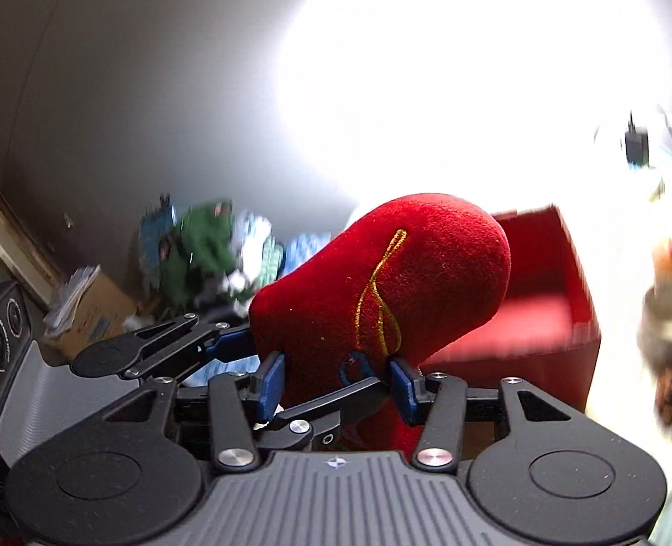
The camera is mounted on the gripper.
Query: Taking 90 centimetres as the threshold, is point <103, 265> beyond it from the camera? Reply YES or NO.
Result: YES
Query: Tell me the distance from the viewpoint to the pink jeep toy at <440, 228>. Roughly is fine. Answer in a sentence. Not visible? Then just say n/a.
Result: n/a
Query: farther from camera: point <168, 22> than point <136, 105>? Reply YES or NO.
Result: NO
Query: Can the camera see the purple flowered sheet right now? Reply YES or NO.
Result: NO
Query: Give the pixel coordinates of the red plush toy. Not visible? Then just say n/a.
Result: <384, 300>
